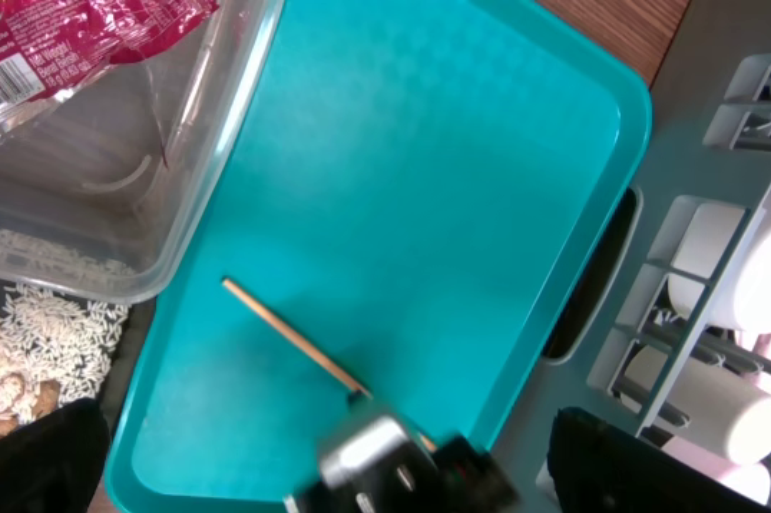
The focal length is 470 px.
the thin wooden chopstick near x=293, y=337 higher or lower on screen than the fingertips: higher
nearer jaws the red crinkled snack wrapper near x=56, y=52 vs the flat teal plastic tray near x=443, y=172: red crinkled snack wrapper
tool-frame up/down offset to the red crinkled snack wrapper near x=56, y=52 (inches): up 2.5
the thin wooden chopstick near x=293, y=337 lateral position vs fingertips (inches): left 1.0
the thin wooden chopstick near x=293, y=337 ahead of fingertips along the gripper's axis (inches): 7.7
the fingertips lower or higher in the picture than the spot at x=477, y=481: higher
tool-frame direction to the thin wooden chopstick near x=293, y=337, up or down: down
